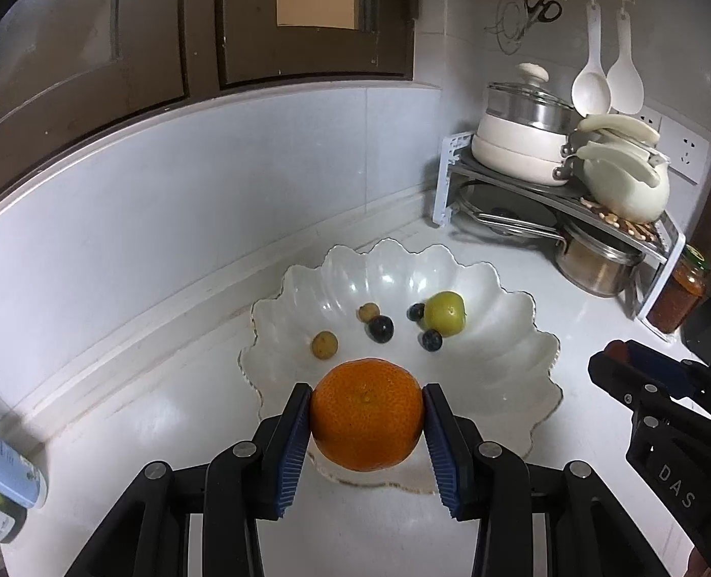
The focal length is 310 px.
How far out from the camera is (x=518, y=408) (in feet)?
0.746

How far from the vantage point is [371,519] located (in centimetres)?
19.3

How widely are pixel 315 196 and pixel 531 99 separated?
0.343 meters

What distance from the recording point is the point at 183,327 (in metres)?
0.325

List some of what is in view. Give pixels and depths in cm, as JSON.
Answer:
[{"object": "white scalloped bowl", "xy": [512, 343], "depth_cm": 28.7}]

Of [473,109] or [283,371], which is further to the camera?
[473,109]

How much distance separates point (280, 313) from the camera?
298 mm

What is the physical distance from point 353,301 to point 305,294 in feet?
0.187

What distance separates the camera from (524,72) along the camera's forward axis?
337 mm

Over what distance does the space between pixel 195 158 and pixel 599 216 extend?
51.4 centimetres

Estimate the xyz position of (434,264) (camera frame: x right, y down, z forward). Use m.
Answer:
(0.093, -0.029, 0.361)

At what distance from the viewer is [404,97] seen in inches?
16.12

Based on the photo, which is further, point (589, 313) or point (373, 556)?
point (589, 313)

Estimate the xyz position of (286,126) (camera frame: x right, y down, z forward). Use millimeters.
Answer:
(-80, -186, 317)

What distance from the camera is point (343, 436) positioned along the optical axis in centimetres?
9.4

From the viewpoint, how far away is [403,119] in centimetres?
43.4

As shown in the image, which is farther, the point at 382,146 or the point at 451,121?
the point at 451,121

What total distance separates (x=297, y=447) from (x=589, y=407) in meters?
0.331
